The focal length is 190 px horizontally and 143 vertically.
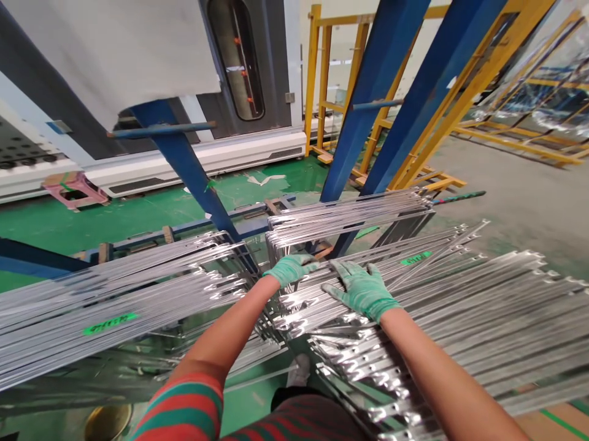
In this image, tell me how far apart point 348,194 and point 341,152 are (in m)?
1.338

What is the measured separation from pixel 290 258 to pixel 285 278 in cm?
6.1

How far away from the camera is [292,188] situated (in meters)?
2.168

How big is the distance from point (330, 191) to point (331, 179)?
0.073 metres

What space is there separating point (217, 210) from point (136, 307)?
34.0 centimetres

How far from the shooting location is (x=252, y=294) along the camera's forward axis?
14.80 inches

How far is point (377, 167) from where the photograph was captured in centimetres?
63.7

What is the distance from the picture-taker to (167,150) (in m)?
0.315

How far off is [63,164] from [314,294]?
8.675ft

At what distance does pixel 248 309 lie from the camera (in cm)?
34.7

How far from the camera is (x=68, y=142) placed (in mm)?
1411

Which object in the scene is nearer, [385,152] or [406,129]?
[406,129]

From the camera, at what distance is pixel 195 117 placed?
1529mm

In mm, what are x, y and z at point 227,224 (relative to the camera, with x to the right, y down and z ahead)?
(-210, 17, 593)

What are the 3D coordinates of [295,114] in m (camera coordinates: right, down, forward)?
(0.010, -1.445, 1.996)

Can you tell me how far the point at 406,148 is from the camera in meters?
0.548

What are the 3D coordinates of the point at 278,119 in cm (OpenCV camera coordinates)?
(-17.1, -140.6, 202.7)

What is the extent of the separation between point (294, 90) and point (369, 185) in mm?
1866

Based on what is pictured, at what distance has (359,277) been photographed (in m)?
0.421
